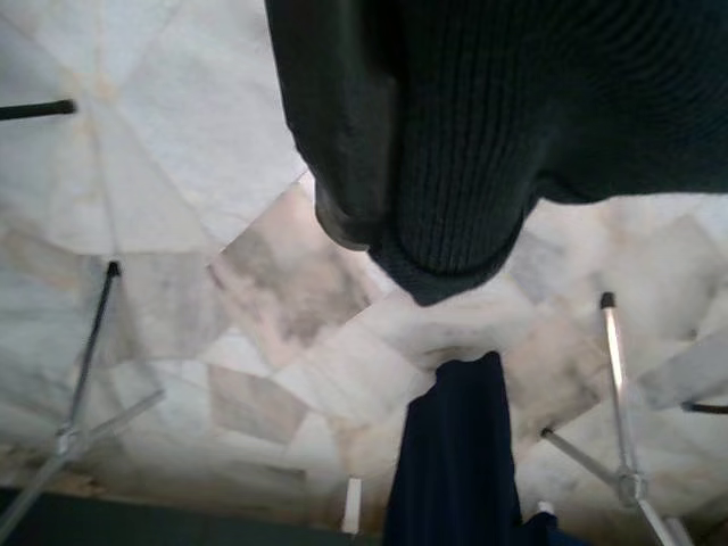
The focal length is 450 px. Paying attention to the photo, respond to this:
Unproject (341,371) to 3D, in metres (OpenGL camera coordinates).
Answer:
(-0.057, -0.218, -1.100)

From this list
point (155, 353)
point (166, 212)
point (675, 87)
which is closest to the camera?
point (675, 87)

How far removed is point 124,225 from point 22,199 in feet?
0.66

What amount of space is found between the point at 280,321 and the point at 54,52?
629 mm

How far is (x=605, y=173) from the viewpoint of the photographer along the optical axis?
7.0cm

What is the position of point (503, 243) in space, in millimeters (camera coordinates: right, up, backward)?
(21, 6, -70)

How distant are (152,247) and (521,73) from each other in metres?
0.98

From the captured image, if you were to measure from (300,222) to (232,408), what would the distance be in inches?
23.77

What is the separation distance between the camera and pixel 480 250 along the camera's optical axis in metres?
0.07

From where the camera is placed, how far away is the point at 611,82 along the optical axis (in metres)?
0.06

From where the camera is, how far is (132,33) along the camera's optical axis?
720 mm

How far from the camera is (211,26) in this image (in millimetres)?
708

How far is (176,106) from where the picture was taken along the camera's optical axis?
77.4 centimetres

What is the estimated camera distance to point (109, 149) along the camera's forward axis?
0.83m

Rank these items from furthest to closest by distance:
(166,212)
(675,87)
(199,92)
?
(166,212)
(199,92)
(675,87)

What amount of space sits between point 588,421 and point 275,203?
924mm

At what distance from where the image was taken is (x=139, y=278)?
98.0 cm

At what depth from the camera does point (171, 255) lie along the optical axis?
37.06 inches

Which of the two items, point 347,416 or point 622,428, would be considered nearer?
point 622,428

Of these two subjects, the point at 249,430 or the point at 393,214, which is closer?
the point at 393,214

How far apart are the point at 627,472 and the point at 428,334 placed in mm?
446

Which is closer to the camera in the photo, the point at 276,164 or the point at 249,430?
the point at 276,164

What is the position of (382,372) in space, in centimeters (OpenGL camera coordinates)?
(4.1, -21.9, -109.0)
